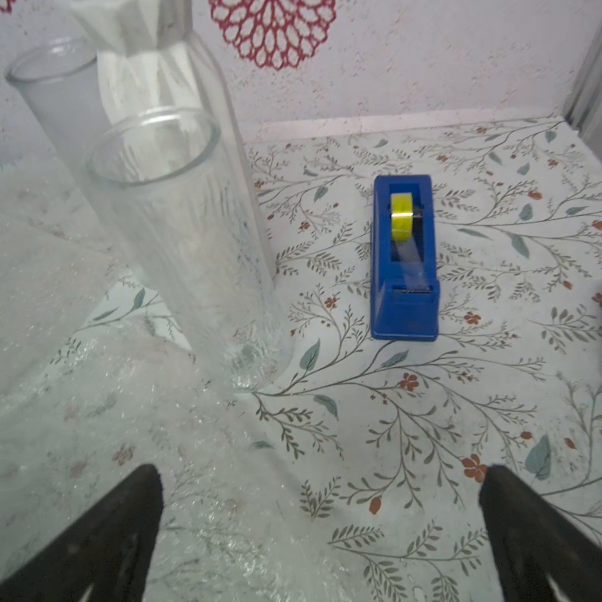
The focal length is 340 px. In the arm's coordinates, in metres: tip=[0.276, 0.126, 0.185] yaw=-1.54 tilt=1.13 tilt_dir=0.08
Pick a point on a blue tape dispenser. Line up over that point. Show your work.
Blue tape dispenser: pixel (405, 289)
Where the gripper would land: (353, 541)
Offset right in the picture ≈ 0.052 m
Offset up in the picture ≈ 0.151 m
Picture right, in the arm's axes = (cos(yaw), sin(yaw)) = (cos(-1.54), sin(-1.54)) = (0.031, -1.000)
Picture up, in the arm's axes = (-sin(yaw), cos(yaw)) = (1.000, 0.031)
Move = offset right × picture right + offset up × picture up = 0.052 × (0.031, -1.000) + 0.151 × (1.000, 0.031) = (0.153, -0.047) m
New position = tip + move = (0.276, 0.126) + (0.153, -0.047) = (0.429, 0.079) m
Length of the move = √(0.153² + (-0.047)²) = 0.160 m
Lined up to begin with (within 0.02 m)? 0.160 ≥ 0.02, so no
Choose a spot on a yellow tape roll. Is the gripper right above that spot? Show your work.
Yellow tape roll: pixel (402, 199)
Where the gripper would land: (353, 541)
Offset right in the picture ≈ 0.059 m
Offset up in the picture ≈ 0.235 m
Picture right, in the arm's axes = (cos(yaw), sin(yaw)) = (cos(-1.54), sin(-1.54)) = (0.031, -1.000)
Picture up, in the arm's axes = (-sin(yaw), cos(yaw)) = (1.000, 0.031)
Move = offset right × picture right + offset up × picture up = 0.059 × (0.031, -1.000) + 0.235 × (1.000, 0.031) = (0.237, -0.052) m
New position = tip + move = (0.276, 0.126) + (0.237, -0.052) = (0.513, 0.074) m
Length of the move = √(0.237² + (-0.052)²) = 0.243 m
Lined up (within 0.02 m)? 0.243 ≥ 0.02, so no
